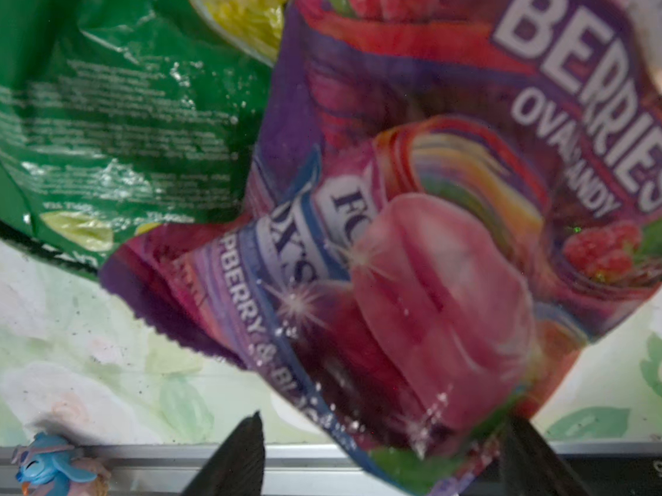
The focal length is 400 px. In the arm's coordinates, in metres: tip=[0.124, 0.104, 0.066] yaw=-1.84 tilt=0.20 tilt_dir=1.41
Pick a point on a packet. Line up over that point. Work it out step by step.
Packet: pixel (564, 90)
Going straight down, the gripper lands at: (378, 439)
Offset right in the picture ≈ 0.029 m
Offset up in the picture ≈ 0.075 m
Picture right, in the arm's axes = (cos(yaw), sin(yaw)) = (cos(-1.84), sin(-1.84)) = (-0.266, -0.964)
Picture up, in the arm's axes = (-sin(yaw), cos(yaw)) = (0.964, -0.266)
Move = offset right · picture right + offset up · picture up = 0.029 · (-0.266, -0.964) + 0.075 · (0.964, -0.266) = (0.065, -0.048) m
Goal = tip + move = (0.124, 0.104) + (0.065, -0.048) = (0.189, 0.056) m
Length of the move = √(0.065² + (-0.048)²) = 0.081 m
Lined up before moving (within 0.02 m)? 0.081 ≥ 0.02, so no
